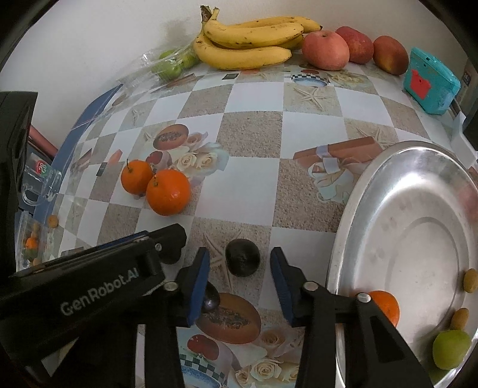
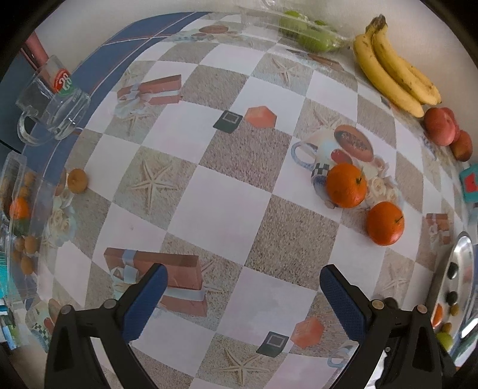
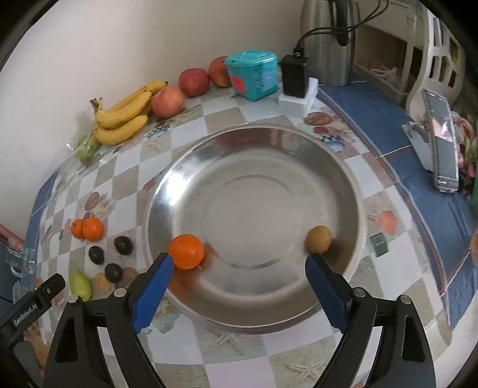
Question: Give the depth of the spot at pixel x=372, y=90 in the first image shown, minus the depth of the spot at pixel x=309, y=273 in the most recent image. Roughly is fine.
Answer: 6 cm

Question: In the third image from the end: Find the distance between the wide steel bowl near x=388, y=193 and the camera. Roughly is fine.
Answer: 11 cm

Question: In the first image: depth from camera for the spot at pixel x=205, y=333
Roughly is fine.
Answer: 12 cm

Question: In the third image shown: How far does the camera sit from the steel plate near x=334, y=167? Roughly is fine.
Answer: 18 cm

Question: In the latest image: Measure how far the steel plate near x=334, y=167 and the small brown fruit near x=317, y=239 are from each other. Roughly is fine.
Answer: 8 cm

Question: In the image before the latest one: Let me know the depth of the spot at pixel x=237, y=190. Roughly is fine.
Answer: 15 cm

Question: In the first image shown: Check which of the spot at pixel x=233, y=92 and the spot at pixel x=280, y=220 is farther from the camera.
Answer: the spot at pixel x=233, y=92

